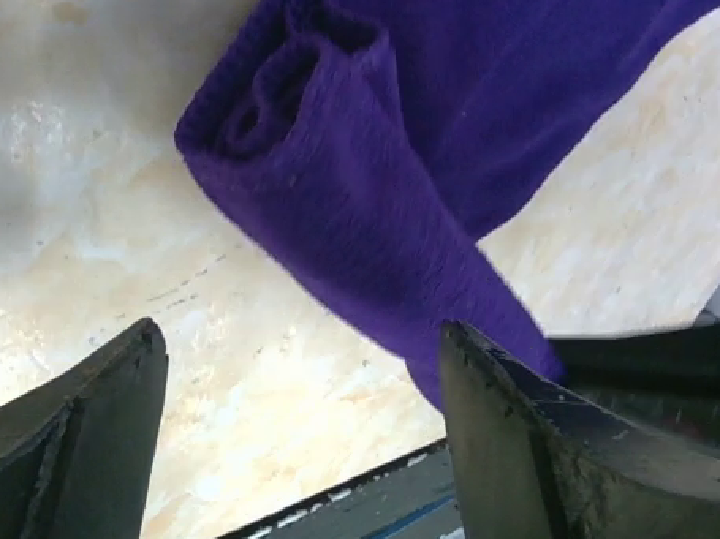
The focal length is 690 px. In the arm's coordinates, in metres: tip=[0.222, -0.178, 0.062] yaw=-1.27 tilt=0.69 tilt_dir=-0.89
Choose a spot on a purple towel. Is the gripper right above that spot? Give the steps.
Purple towel: at (473, 11)
Going straight down, the gripper lands at: (175, 223)
Error right in the picture ~ 0.097 m
Error up in the picture ~ 0.043 m
Picture right, in the arm's axes = (cos(yaw), sin(yaw)) = (cos(-1.27), sin(-1.27)) = (0.296, -0.955)
Picture up, in the arm's axes = (-sin(yaw), cos(yaw)) = (0.955, 0.296)
Move = error right * picture right + error up * picture up = 0.097 * (0.296, -0.955) + 0.043 * (0.955, 0.296) = (0.070, -0.080) m
New position = tip + move = (0.222, -0.178) + (0.070, -0.080) = (0.292, -0.258) m
Distance to move = sqrt(0.070**2 + (-0.080)**2) = 0.106 m
Lined up (within 0.02 m)? 0.106 >= 0.02, so no
